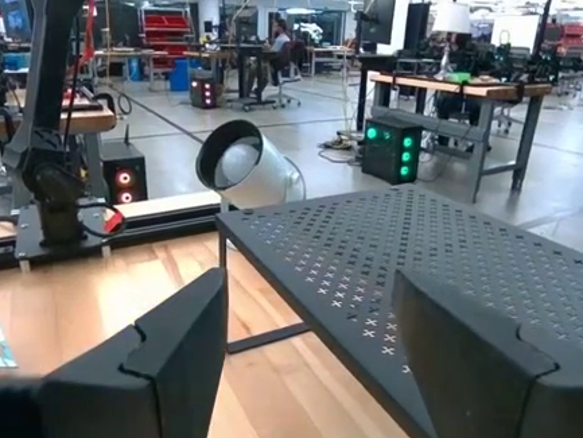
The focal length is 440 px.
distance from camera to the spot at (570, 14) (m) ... 4.80
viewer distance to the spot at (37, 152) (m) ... 0.57
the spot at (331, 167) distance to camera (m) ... 3.80
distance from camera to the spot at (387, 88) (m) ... 3.86
